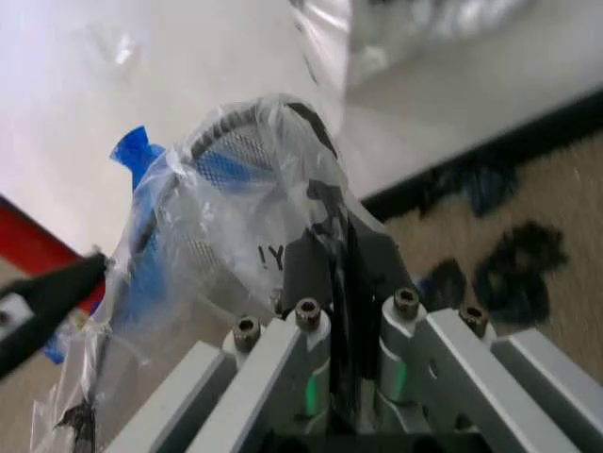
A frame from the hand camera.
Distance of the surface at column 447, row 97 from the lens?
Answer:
approximately 0.39 m
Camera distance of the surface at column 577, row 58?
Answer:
approximately 0.34 m
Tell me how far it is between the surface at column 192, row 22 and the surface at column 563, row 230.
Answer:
approximately 0.49 m
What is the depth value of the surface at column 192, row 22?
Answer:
approximately 0.38 m
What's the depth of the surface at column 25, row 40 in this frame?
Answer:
approximately 0.43 m
